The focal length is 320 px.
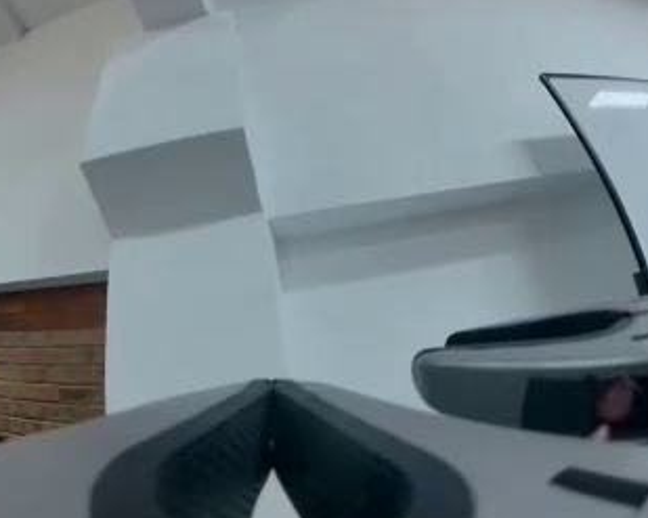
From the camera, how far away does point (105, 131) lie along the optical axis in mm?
607

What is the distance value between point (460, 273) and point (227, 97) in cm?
77.4

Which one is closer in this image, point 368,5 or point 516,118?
point 516,118

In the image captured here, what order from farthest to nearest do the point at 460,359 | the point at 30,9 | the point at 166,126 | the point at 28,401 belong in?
the point at 30,9
the point at 28,401
the point at 166,126
the point at 460,359

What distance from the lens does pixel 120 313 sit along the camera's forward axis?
63.7cm

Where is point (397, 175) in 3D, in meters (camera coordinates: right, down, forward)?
(0.193, -0.214, 0.799)

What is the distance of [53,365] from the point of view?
760mm

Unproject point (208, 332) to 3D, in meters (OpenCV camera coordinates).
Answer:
(-0.238, 0.159, 0.631)

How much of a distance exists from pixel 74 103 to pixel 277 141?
0.905 metres

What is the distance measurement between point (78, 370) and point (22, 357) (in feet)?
0.848

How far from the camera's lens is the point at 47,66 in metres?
1.009

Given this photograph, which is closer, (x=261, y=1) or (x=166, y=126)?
(x=166, y=126)

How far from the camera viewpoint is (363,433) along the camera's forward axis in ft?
0.254

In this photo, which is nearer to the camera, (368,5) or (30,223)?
(30,223)

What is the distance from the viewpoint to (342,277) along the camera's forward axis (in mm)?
874

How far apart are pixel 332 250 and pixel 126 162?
0.583m

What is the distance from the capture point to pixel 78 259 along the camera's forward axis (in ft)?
2.400

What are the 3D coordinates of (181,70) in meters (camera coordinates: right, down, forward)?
(-0.360, -0.489, 0.676)

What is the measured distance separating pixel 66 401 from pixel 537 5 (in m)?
2.546

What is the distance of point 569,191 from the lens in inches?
38.07

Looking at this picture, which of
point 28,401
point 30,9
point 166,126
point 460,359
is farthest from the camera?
point 30,9

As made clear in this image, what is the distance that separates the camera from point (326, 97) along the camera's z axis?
0.877 m

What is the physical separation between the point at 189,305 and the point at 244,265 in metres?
0.149
